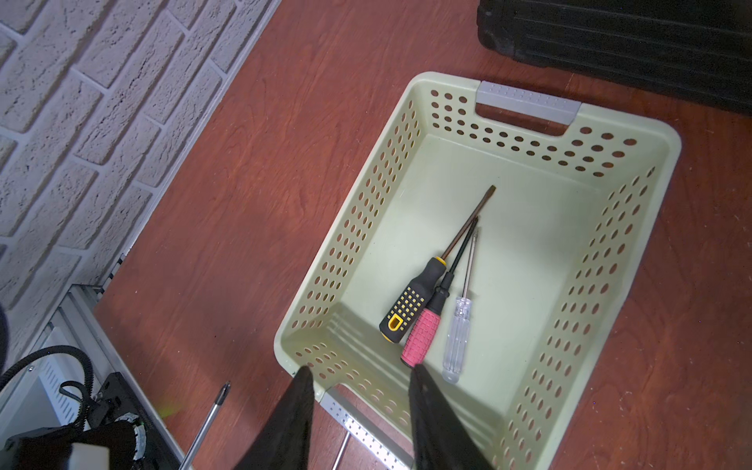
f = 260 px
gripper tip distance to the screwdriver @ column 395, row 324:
18 cm
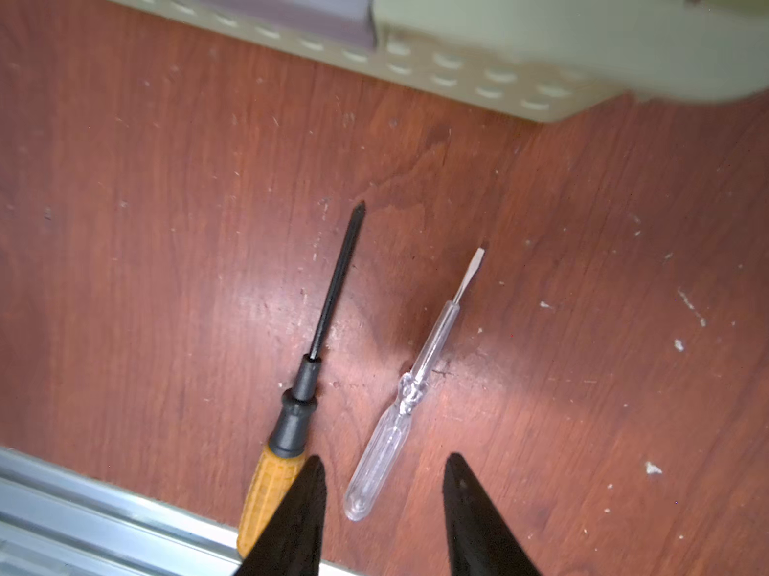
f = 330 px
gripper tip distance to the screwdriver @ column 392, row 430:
5 cm
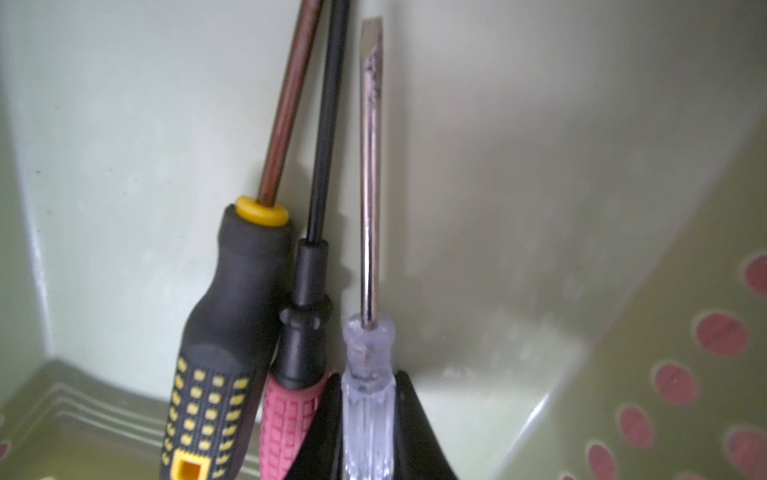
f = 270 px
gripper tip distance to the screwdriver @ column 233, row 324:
5 cm
